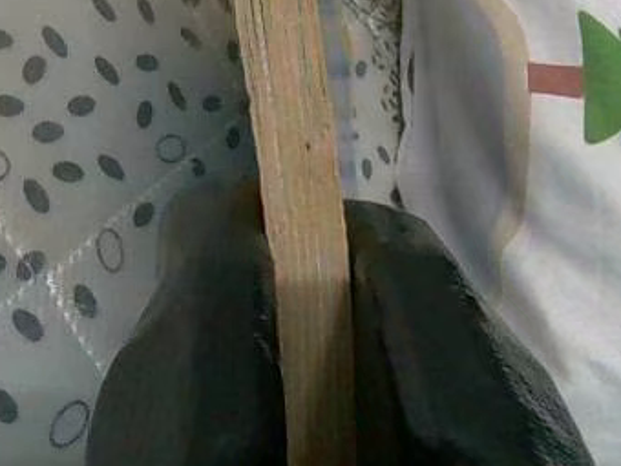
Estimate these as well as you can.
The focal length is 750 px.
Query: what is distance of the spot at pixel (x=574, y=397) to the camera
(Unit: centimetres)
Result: 23.7
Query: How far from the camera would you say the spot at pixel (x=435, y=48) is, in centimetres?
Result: 29.7
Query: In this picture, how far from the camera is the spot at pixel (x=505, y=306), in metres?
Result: 0.260
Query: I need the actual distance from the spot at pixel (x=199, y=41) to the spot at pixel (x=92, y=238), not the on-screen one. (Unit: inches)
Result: 2.6
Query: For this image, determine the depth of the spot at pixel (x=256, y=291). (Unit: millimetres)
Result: 69
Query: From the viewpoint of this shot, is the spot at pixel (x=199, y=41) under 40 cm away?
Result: yes
